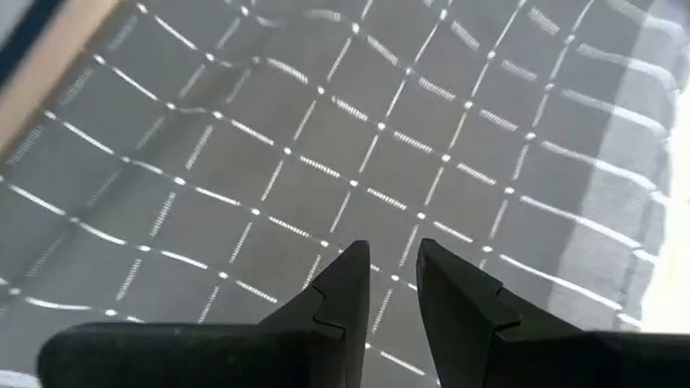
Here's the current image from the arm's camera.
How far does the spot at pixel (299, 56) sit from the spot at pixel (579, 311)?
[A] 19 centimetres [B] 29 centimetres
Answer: A
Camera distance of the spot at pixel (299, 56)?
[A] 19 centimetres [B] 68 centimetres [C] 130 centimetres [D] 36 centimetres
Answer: A
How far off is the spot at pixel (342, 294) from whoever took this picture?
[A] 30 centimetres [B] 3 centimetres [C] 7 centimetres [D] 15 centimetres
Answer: C
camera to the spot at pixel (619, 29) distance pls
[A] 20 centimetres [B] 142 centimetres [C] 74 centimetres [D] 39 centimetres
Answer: A
